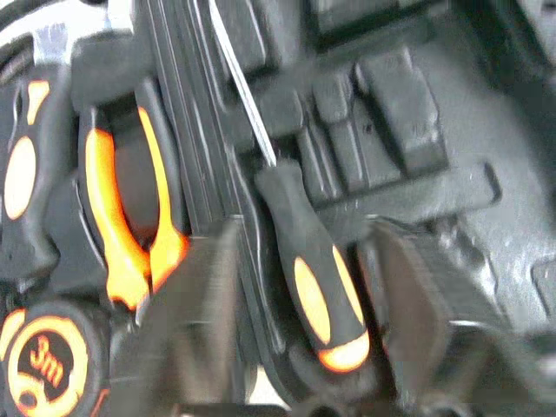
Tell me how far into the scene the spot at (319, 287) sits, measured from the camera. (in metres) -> It's about 0.119 m away.
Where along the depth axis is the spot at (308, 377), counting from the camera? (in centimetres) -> Roughly 12.3 cm.
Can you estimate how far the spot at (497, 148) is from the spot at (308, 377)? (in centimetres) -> About 10.8 cm, straight-line.
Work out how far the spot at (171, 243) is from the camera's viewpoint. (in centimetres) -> I'd estimate 13.9 cm.
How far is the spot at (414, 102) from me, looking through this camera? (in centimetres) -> I'd estimate 12.8 cm.
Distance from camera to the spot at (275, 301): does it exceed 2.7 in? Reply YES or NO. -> YES.
